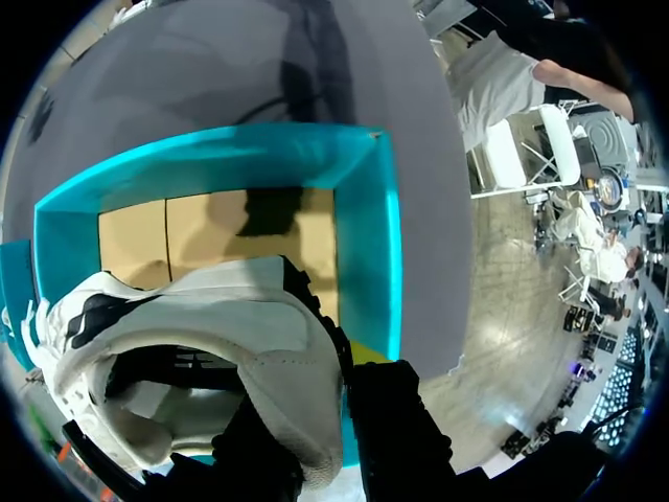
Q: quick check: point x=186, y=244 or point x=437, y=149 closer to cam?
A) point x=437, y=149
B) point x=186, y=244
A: B) point x=186, y=244
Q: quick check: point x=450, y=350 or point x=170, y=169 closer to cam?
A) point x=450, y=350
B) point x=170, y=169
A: B) point x=170, y=169
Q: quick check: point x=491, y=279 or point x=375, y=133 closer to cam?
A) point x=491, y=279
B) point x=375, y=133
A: B) point x=375, y=133
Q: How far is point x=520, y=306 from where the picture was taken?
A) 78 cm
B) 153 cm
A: B) 153 cm
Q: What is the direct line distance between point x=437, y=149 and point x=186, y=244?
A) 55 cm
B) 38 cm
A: B) 38 cm
